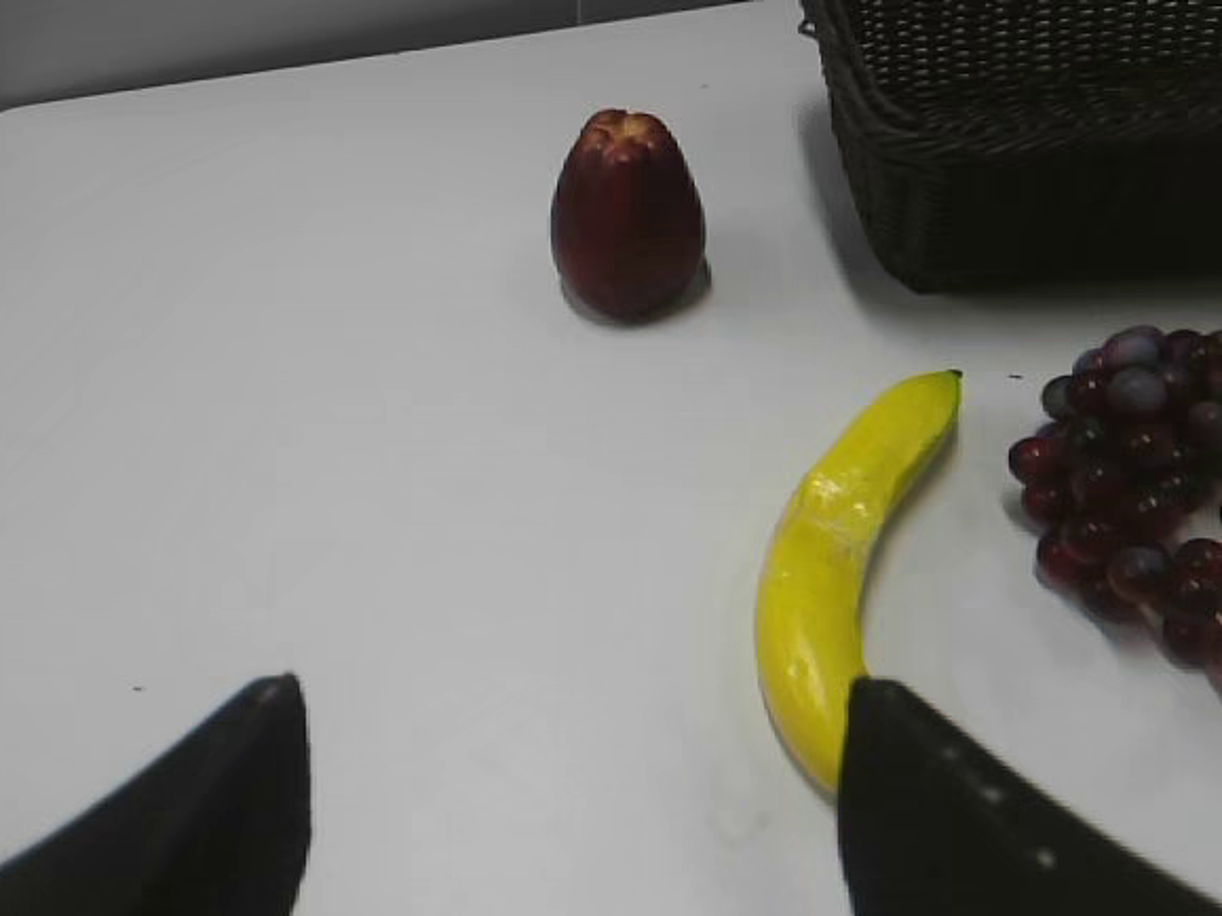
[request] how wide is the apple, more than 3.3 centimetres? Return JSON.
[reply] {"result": true}
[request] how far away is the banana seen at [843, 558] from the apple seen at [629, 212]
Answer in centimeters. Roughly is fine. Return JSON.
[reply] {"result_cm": 17}
